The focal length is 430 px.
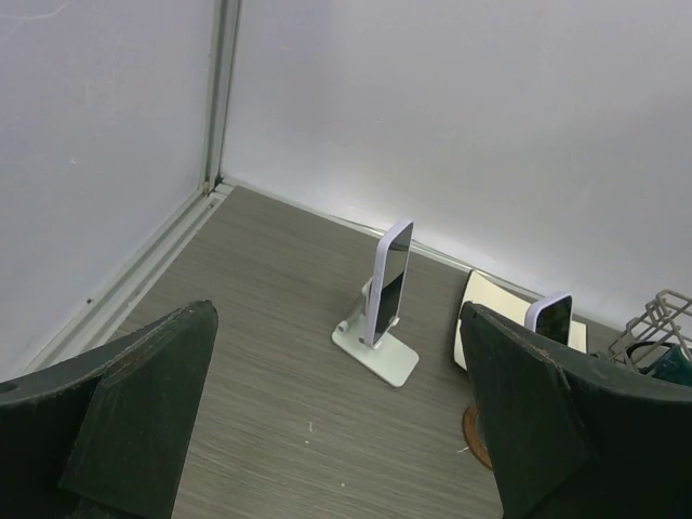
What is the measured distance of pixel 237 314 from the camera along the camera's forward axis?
0.537m

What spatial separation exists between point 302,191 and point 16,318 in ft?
1.529

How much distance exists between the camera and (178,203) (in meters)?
0.690

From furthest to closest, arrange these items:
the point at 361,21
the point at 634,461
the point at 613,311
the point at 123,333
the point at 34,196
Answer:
the point at 613,311 > the point at 361,21 > the point at 123,333 > the point at 34,196 > the point at 634,461

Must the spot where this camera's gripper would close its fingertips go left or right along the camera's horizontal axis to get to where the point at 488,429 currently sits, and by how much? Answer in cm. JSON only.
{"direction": "right", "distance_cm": 4.5}

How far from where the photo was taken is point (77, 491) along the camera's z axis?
74mm

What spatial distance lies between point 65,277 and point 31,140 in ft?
0.558

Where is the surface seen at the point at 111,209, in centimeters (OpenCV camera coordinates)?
(-28.2, -6.3, 50.6)

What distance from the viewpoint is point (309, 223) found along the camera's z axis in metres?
0.711

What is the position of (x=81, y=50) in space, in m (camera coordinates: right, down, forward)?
(-0.234, -0.187, 0.371)

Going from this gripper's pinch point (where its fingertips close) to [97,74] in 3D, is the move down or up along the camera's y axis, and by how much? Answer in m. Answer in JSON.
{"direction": "up", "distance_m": 0.197}

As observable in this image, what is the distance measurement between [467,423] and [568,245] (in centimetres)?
38.3

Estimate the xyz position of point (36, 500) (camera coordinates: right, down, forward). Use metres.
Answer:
(-0.049, 0.038, 0.067)

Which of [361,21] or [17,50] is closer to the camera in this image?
[17,50]

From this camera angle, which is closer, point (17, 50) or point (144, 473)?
point (144, 473)

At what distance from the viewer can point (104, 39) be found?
391mm

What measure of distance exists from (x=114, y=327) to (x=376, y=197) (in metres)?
0.452

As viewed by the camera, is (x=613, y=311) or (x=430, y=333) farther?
(x=613, y=311)

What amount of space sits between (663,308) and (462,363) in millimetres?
276

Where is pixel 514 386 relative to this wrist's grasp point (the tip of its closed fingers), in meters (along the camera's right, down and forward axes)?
(0.045, 0.013, -0.044)

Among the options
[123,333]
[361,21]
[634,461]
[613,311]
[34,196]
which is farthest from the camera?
[613,311]

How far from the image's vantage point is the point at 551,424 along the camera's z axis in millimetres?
87

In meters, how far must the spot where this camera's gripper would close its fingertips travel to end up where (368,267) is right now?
0.525

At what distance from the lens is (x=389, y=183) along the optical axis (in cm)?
71.8

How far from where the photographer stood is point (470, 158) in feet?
2.163

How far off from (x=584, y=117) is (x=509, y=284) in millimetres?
311

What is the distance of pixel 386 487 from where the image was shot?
0.435m
